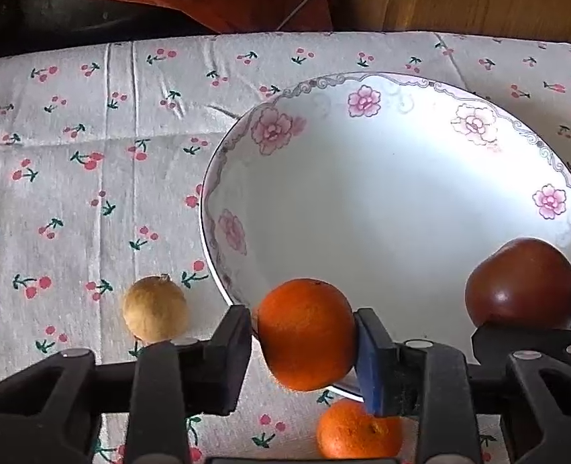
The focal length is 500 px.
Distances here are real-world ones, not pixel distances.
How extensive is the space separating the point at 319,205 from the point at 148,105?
11.9cm

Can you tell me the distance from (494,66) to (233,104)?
7.38 inches

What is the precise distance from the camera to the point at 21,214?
227mm

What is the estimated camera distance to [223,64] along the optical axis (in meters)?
0.294

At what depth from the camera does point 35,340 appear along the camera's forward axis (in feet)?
0.626

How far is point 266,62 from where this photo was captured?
0.972 ft

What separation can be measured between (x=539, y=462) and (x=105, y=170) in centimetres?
23.8

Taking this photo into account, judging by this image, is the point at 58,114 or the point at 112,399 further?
the point at 58,114

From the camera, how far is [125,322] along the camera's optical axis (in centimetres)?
19.0

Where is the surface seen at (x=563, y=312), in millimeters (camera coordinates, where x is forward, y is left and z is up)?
(154, -97, -30)

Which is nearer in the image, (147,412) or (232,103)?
(147,412)

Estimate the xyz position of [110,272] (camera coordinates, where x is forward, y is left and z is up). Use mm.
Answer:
(216, 79, -19)

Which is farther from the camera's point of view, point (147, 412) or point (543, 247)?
point (543, 247)

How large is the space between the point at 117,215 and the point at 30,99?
11.4cm

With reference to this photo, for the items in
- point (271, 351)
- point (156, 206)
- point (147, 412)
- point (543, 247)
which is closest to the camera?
point (147, 412)

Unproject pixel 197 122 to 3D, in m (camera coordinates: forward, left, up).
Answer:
(0.273, 0.050, 0.061)

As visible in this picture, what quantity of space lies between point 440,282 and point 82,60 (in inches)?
9.82

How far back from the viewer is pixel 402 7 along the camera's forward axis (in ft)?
1.077

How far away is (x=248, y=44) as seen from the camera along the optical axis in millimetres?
302

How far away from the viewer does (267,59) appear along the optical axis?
0.977 feet

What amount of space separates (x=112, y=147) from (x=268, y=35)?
0.128 m

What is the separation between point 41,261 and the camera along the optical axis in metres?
0.213

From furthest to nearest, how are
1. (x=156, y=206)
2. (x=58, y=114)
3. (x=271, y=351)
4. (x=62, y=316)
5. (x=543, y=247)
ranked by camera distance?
1. (x=58, y=114)
2. (x=156, y=206)
3. (x=62, y=316)
4. (x=543, y=247)
5. (x=271, y=351)
